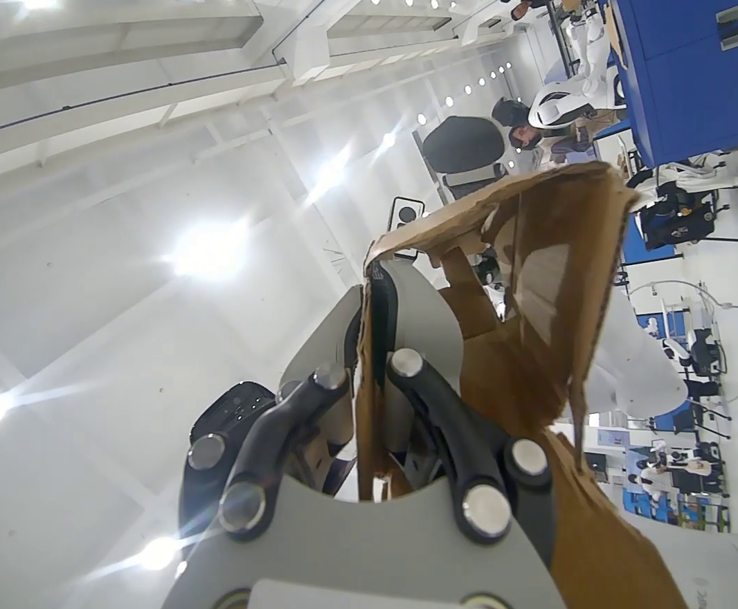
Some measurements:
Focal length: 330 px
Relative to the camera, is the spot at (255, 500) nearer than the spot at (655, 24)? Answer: Yes.
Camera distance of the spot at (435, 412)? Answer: Estimated at 7.7 centimeters.
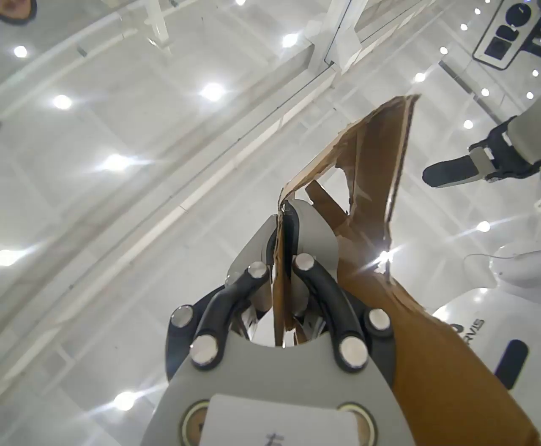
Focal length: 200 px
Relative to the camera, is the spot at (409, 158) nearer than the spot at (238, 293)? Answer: No.
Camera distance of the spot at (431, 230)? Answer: Estimated at 367.9 centimeters.
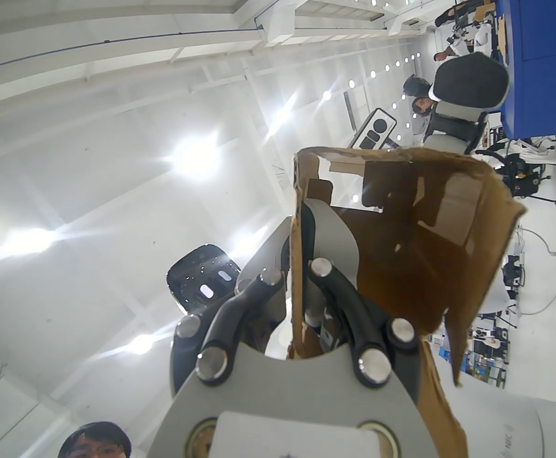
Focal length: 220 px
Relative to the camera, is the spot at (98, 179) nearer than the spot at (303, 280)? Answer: No.
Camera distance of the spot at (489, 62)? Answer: Estimated at 14.5 centimeters.
